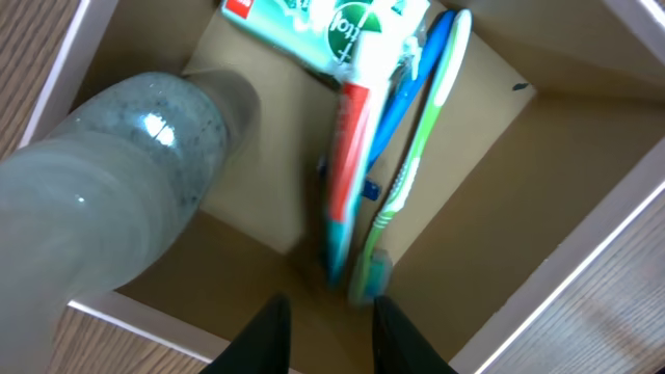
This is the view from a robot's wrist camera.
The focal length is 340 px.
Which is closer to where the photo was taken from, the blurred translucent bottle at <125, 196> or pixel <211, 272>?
The blurred translucent bottle at <125, 196>

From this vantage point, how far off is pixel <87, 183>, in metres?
0.08 m

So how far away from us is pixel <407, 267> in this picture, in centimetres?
23 cm

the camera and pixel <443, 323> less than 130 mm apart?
No

